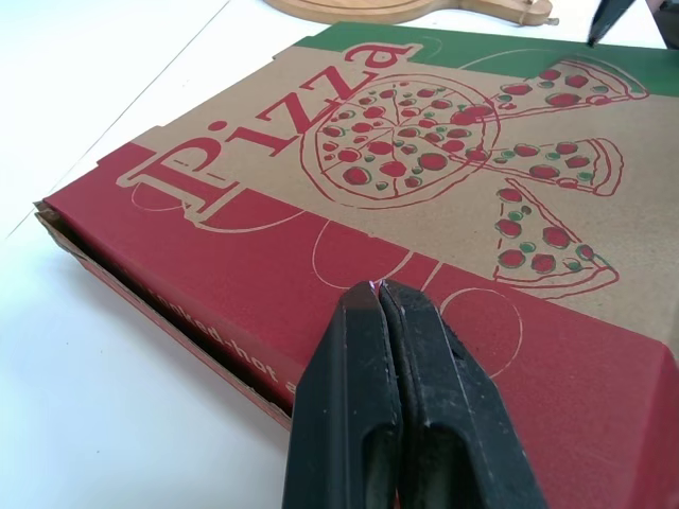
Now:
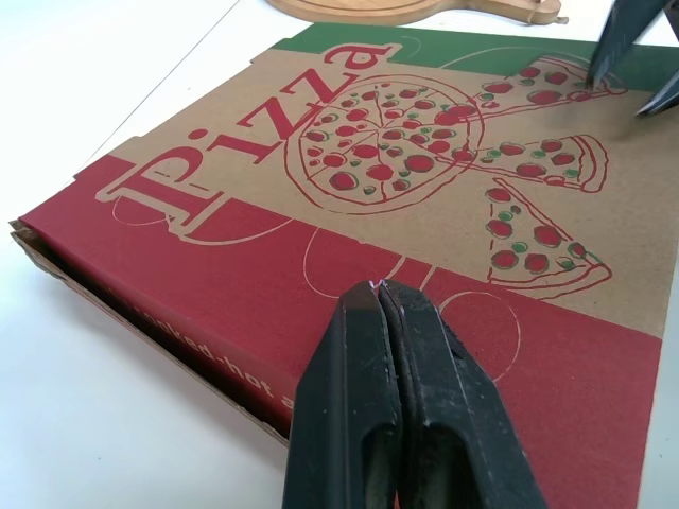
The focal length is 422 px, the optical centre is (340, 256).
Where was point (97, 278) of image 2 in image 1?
[116, 258]
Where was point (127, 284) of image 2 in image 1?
[147, 263]
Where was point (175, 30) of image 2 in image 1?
[177, 23]
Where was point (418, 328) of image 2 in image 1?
on the gripper
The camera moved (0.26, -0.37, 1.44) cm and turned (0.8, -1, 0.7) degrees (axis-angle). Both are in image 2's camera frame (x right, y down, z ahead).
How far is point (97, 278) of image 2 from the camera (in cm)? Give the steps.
Match in image 1: (116, 258)
Lens distortion: small
Without the rotation = (116, 258) rotated by (-0.8, 1, -0.7) degrees = (125, 267)
Disparity in x = 125 − 97 = 28 px
Pixels from centre = 125 − 340 = -215 px
Depth = (focal length × move right − pixels from centre × move ahead) / disparity = (422 × 0.26 − (-215) × 1.44) / 28 = (109.72 − (-309.6)) / 28 = 419.32 / 28 = 15.0 cm
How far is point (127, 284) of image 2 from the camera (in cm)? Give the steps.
Match in image 1: (147, 263)
Lens distortion: small
Without the rotation = (147, 263) rotated by (-0.8, 1, -0.7) degrees = (156, 271)
Disparity in x = 156 − 127 = 29 px
Pixels from centre = 156 − 340 = -184 px
Depth = (focal length × move right − pixels from centre × move ahead) / disparity = (422 × 0.26 − (-184) × 1.44) / 29 = (109.72 − (-264.96)) / 29 = 374.68 / 29 = 12.9 cm
